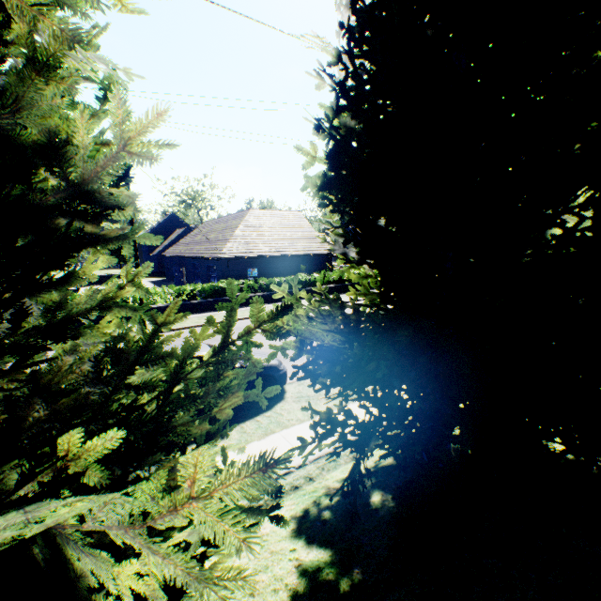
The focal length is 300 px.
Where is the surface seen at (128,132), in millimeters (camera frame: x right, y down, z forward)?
(-715, -695, 1246)

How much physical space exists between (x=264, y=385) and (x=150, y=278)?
141 feet

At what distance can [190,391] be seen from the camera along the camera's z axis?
1657 millimetres

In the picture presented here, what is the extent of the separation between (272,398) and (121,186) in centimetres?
714

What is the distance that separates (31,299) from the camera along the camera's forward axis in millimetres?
1749

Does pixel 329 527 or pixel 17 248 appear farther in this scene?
pixel 329 527

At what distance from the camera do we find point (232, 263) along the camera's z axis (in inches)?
926

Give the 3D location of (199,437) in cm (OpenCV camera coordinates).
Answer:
(-62, 84, 185)

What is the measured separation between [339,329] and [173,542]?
3199 millimetres

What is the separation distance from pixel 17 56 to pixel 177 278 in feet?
113

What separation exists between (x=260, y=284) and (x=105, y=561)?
74.1 feet

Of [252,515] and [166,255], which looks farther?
[166,255]

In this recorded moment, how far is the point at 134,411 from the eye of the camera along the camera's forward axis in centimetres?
157

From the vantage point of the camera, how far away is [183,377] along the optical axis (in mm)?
1695

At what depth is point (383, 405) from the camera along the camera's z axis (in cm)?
461

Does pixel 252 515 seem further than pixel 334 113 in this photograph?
No

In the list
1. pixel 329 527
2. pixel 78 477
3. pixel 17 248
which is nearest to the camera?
pixel 78 477

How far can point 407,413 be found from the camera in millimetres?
5039

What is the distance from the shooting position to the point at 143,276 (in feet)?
9.61

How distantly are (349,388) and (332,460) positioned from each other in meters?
3.05

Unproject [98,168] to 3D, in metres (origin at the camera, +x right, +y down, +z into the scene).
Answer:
(-0.90, -0.59, 1.34)

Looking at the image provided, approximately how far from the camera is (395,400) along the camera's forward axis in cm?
320

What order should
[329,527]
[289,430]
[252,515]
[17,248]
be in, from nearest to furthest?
[17,248] → [252,515] → [329,527] → [289,430]
